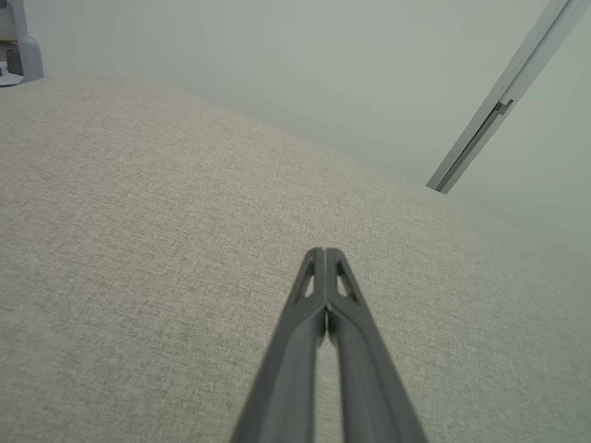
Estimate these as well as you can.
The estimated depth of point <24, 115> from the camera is 28.0 cm.
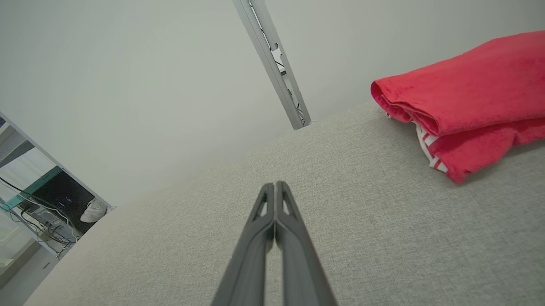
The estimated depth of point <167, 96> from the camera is 66.7 cm.
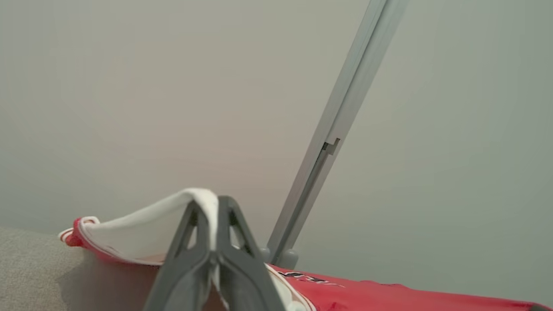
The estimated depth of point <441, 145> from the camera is 71.6 cm.
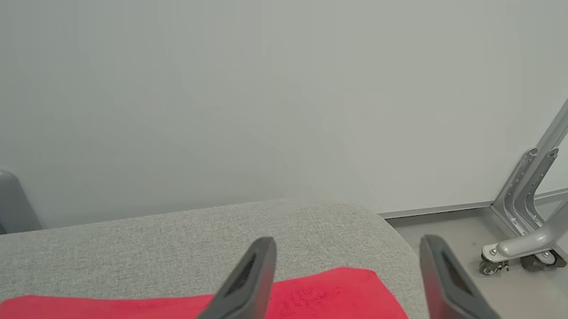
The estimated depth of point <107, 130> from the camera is 49.5 cm.
